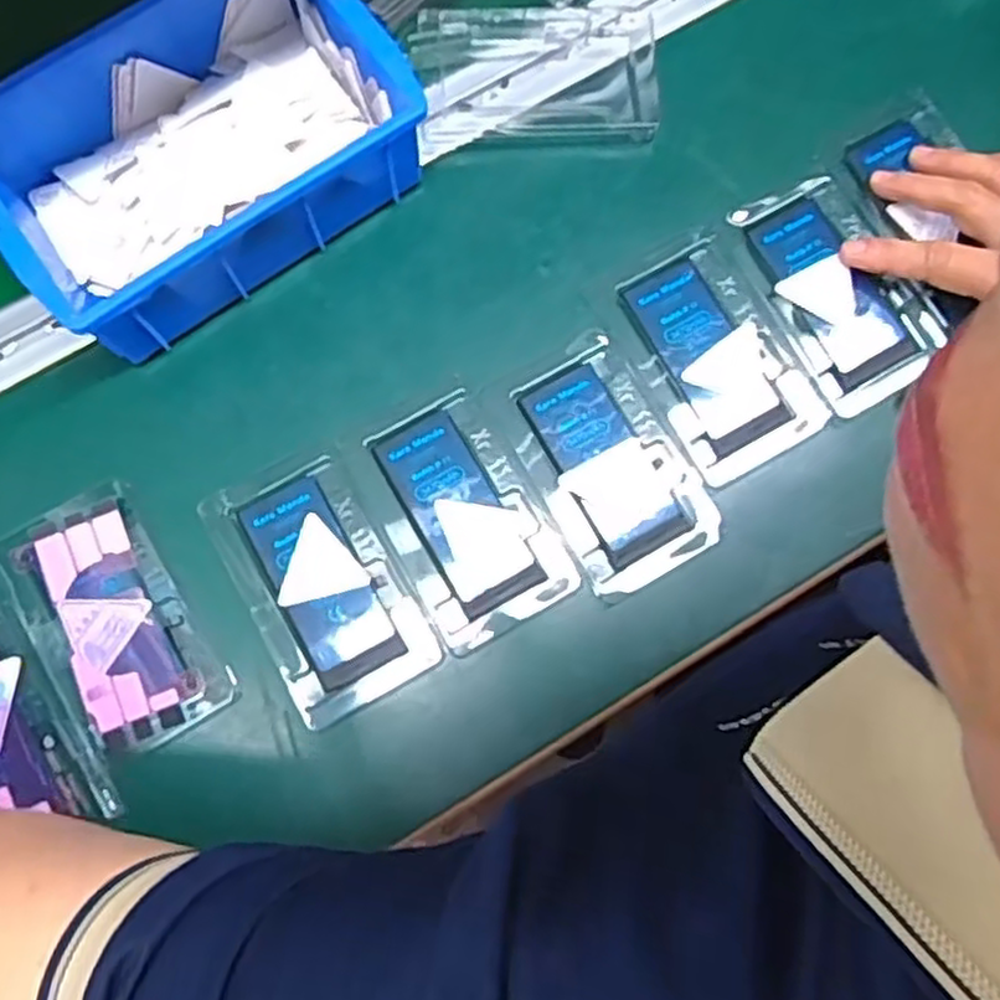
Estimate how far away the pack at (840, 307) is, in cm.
46.1
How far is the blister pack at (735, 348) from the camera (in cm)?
45.6
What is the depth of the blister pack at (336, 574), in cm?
42.8
